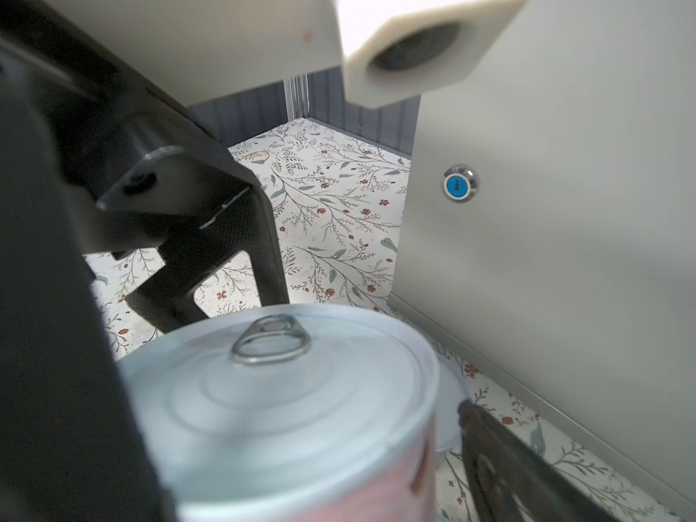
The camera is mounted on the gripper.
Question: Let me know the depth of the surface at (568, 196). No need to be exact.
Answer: 184 mm

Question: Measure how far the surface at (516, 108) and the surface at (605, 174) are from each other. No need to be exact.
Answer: 56 mm

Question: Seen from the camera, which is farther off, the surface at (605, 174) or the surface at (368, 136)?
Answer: the surface at (368, 136)

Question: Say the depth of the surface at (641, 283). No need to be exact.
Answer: 184 mm

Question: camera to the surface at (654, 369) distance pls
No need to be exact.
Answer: 204 mm

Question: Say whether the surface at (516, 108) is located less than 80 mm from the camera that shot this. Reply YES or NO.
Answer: NO

